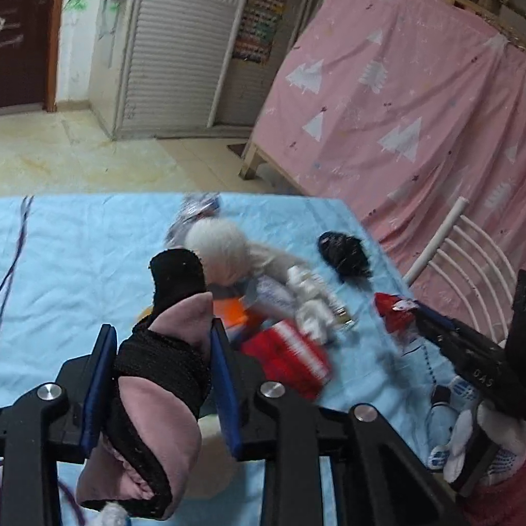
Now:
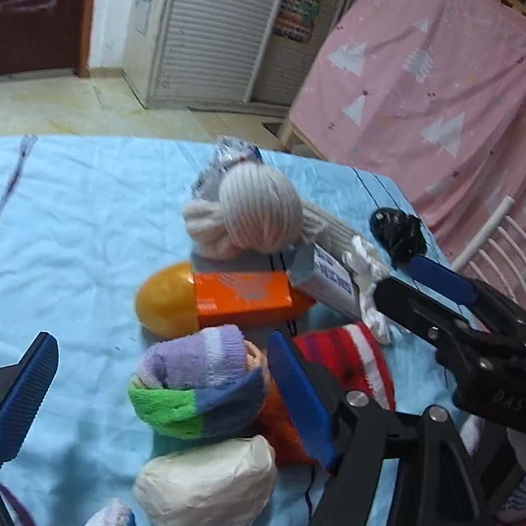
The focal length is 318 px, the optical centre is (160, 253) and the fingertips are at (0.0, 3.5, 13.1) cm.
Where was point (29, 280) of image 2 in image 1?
[48, 320]
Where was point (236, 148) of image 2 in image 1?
[198, 203]
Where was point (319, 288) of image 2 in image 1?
[265, 308]
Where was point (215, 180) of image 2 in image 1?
[182, 231]
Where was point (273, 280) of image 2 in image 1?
[231, 305]
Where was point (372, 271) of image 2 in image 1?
[305, 292]
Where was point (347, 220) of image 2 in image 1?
[296, 248]
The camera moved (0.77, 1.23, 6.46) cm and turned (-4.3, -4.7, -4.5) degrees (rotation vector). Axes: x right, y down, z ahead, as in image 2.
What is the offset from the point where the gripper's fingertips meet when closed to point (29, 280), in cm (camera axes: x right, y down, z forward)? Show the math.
Same point in image 1: (48, 320)
Lens distortion: small
With the camera's turn undone = (48, 320) rotated by (4.3, 4.7, 4.5) degrees = (74, 286)
Parallax in x = 74 - 29 = 45 px
Pixels from centre = 74 - 160 = -86 px
Depth = (focal length * move right - pixels from centre * move ahead) / parallax = (318 * 0.77 - (-86) * 6.46) / 45 = (244.86 - (-555.56)) / 45 = 800.42 / 45 = 17.8 cm
Right of the camera: about -7.8 cm
Down from the camera: about 1.6 cm
Offset = (right, down, depth) - fingertips = (-7.8, 1.6, 17.8) - (0.0, 3.5, 13.1) = (-7.8, -1.9, 4.7) cm
Between the fingers? no
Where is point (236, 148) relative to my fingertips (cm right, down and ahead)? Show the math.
Same point in image 1: (198, 203)
Lens distortion: too large to triangulate
Depth by eye: about 22.3 cm
Right of the camera: about 5.7 cm
Down from the camera: about -7.8 cm
Offset = (right, down, depth) - fingertips = (5.7, -7.8, 22.3) - (0.0, 3.5, 13.1) = (5.7, -11.3, 9.2) cm
Between the fingers? no
